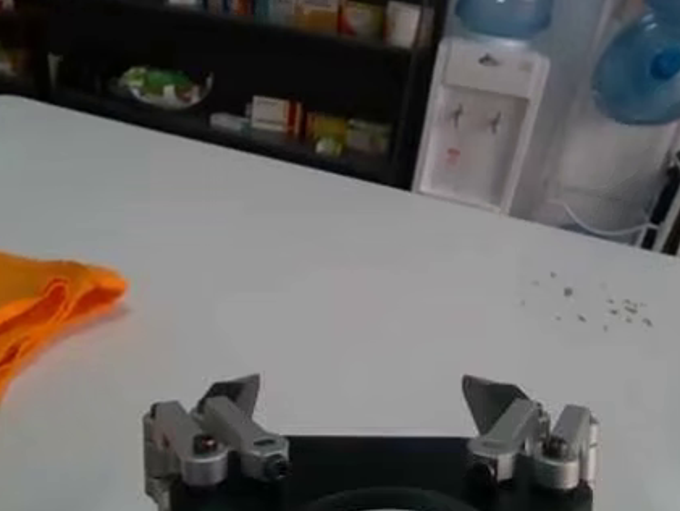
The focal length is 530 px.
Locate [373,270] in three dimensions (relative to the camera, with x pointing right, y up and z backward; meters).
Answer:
(0.031, -0.014, -0.488)

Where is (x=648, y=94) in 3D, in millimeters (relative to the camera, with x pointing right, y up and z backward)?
(749, 390, -1283)

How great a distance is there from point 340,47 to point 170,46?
71.1cm

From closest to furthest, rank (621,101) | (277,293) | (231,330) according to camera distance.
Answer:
(231,330), (277,293), (621,101)

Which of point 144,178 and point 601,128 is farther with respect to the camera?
point 601,128

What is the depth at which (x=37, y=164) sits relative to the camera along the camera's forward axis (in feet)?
2.008

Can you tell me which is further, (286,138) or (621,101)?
(286,138)

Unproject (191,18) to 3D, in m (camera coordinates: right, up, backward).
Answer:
(-0.564, 0.895, -1.998)

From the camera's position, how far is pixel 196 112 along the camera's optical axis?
6.640 feet

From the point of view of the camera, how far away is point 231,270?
0.460 meters

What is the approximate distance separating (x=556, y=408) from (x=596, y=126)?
161.2 centimetres

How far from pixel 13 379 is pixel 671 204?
1770 mm

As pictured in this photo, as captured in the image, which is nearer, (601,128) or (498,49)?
(498,49)

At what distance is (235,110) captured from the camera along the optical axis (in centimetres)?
209.8

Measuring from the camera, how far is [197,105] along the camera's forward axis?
2.071 meters

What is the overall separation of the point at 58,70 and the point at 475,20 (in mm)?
1644

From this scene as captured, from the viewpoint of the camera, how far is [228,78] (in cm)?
205.1

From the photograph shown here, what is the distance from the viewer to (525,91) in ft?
4.631

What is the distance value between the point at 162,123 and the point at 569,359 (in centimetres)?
180.1

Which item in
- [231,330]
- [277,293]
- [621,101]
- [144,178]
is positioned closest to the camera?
[231,330]

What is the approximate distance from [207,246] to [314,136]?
150.7 centimetres

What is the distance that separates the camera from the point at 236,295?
0.429 m

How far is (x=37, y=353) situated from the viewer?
345 mm
